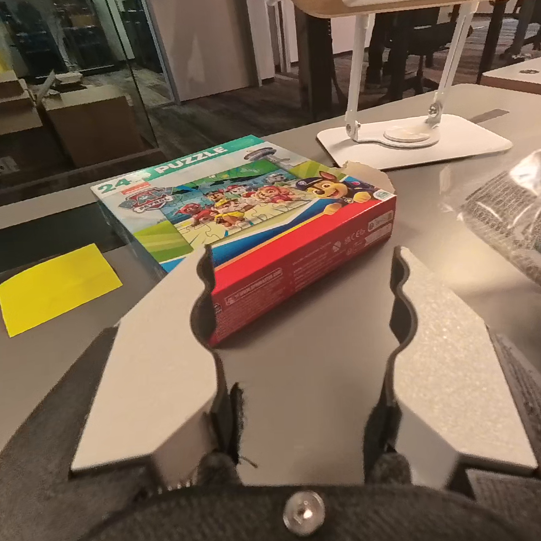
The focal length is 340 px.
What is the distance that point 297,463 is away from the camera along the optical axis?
158 mm

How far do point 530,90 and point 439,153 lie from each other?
0.383m

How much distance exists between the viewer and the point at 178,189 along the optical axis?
31.7 cm

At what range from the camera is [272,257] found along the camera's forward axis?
0.724 ft

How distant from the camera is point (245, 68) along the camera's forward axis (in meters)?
3.885

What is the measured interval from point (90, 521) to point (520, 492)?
69 mm

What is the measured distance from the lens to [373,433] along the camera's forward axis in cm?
16.2

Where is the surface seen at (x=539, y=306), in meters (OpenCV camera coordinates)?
(0.181, 0.024, 0.206)

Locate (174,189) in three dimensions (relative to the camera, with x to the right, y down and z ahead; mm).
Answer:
(-80, -70, 315)

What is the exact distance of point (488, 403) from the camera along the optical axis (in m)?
0.065

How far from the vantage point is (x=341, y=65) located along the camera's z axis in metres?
4.360

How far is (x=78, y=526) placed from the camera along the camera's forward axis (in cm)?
5.4

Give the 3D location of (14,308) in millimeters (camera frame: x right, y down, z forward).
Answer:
(-188, 29, 279)

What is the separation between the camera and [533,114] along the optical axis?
484mm
